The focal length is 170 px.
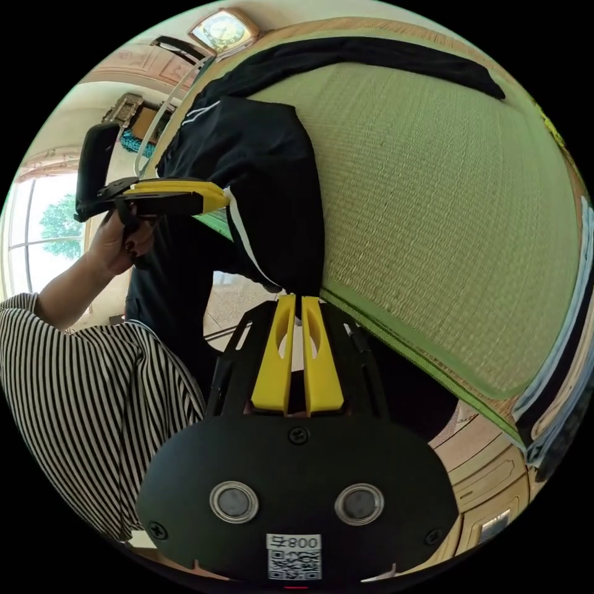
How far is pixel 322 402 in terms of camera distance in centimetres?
6.0

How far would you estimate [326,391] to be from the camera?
0.208 ft

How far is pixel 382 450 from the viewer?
0.128ft

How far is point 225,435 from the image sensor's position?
0.04 m

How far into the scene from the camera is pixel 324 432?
0.149 ft

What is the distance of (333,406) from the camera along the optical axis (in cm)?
5.9

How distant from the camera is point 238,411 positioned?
5.4cm

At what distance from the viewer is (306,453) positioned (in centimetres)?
4.0
